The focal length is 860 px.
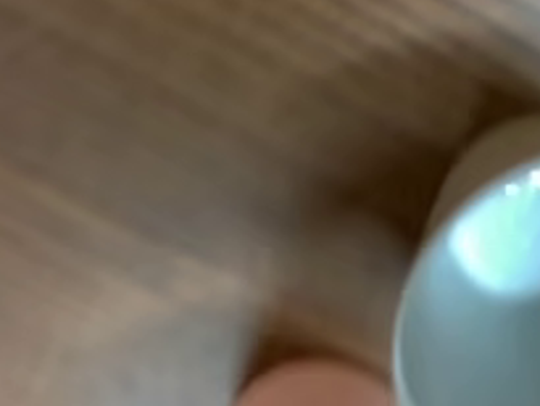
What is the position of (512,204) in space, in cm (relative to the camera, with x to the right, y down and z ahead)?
(6.5, 0.0, 22.3)

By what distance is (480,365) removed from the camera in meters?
0.20

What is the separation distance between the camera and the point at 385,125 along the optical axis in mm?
229

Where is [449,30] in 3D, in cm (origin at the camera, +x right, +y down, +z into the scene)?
(4.6, -4.5, 21.9)

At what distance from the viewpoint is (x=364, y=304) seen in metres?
0.24

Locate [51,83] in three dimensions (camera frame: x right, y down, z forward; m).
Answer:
(-0.054, -0.031, 0.241)

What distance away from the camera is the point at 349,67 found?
22.6 centimetres

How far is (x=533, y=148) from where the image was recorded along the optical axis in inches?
7.83

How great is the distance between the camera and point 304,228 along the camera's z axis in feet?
0.79

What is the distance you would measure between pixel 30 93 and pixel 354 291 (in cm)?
10.0

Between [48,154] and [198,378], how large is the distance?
7.5 cm

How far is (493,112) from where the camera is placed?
22.3 centimetres

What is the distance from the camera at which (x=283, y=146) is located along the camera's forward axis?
23.5 cm

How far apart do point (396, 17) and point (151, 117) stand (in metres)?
0.07

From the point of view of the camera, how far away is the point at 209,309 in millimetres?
253

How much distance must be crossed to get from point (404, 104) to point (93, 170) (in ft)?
0.28
